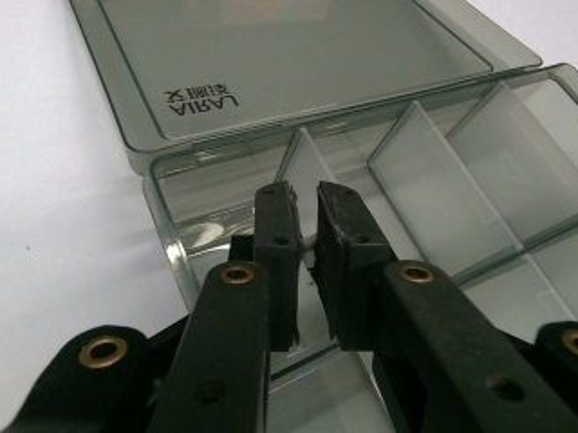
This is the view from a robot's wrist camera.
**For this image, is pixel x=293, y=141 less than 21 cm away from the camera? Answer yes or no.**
Yes.

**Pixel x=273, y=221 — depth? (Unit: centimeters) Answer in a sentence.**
The distance from the camera to pixel x=273, y=221 is 8.3 cm.

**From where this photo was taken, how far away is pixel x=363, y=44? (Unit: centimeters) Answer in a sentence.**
The depth of pixel x=363, y=44 is 21.0 cm.

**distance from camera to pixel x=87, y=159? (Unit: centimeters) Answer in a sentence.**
In this image, the depth of pixel x=87, y=159 is roughly 14.5 cm.

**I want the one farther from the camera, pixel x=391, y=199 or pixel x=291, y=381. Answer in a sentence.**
From the camera's viewpoint, the farther of pixel x=391, y=199 and pixel x=291, y=381 is pixel x=391, y=199.

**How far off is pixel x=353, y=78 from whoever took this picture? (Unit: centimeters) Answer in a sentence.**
Pixel x=353, y=78 sits 19.4 cm from the camera.

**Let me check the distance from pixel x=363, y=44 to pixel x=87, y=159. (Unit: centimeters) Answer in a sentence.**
distance from pixel x=363, y=44 to pixel x=87, y=159 is roughly 15.0 cm

